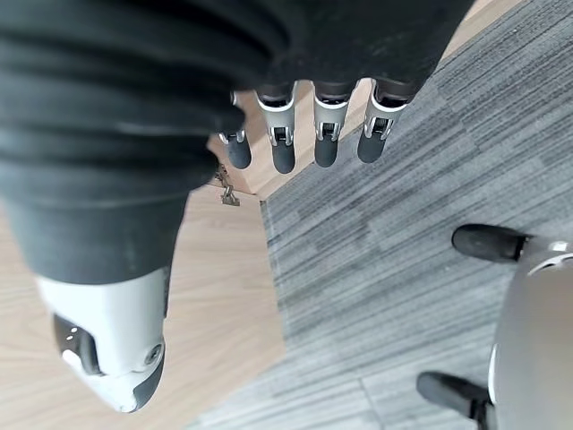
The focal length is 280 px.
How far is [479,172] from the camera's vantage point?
536mm

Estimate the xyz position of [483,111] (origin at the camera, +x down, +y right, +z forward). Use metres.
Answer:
(-0.222, 0.396, 0.532)

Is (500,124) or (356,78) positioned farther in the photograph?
(500,124)

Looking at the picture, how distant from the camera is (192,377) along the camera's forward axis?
0.46m

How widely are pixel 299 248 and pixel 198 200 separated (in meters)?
0.29

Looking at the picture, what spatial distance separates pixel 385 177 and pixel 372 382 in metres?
0.46

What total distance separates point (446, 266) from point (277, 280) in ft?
1.28

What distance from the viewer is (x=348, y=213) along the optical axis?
0.66m

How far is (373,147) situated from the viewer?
0.524 feet

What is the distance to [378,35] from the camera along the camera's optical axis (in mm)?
63

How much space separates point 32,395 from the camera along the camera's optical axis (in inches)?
11.53

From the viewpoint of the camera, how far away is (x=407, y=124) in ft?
1.96

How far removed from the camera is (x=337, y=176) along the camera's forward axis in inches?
26.43

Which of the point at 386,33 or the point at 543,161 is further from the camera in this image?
the point at 543,161

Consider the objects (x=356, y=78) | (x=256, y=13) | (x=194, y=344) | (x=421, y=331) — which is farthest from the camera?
(x=421, y=331)

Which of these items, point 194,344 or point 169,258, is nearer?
point 169,258

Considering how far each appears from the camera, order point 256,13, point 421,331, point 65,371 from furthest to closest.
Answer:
1. point 421,331
2. point 65,371
3. point 256,13

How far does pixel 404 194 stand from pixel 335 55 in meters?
0.60

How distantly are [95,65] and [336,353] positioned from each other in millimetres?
734

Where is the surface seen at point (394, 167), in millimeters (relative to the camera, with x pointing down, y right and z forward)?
(-132, 262, 610)

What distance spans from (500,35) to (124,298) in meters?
0.75

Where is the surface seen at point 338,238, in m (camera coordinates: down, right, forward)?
(0.023, 0.157, 0.670)

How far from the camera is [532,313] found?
19.5cm
